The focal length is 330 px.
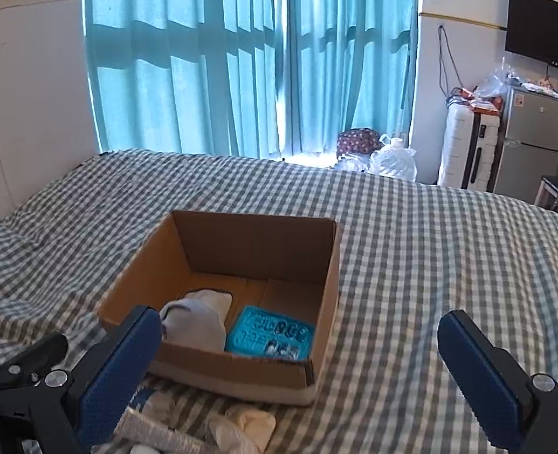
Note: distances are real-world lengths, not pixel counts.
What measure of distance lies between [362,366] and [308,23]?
7.427ft

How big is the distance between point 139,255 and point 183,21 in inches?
47.21

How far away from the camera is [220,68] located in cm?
144.0

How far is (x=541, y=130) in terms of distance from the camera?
1.378 metres

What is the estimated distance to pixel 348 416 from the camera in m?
0.300

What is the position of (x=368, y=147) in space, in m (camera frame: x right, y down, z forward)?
(0.610, -0.546, 2.178)

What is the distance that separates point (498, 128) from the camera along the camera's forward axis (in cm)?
147.1

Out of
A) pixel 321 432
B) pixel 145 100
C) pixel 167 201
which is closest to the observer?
pixel 321 432

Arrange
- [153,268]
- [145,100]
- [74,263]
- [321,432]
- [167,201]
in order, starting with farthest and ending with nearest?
[145,100] > [167,201] > [74,263] > [153,268] > [321,432]

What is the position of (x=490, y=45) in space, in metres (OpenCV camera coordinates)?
(1.315, -1.136, 1.543)

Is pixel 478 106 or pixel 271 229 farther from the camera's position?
pixel 478 106

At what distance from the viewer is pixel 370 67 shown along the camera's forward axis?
2.071m

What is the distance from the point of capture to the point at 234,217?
0.413m

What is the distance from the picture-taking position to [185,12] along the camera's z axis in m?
1.141

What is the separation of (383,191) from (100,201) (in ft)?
1.941

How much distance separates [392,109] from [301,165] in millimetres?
1792

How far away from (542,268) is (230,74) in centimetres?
157.6

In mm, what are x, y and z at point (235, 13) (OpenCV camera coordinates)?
(-242, -1087, 1448)

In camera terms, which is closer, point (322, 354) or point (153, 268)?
point (322, 354)

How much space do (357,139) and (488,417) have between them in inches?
89.86

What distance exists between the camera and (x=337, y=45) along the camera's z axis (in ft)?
6.662

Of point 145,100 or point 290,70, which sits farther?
point 290,70

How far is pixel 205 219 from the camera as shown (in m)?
0.425
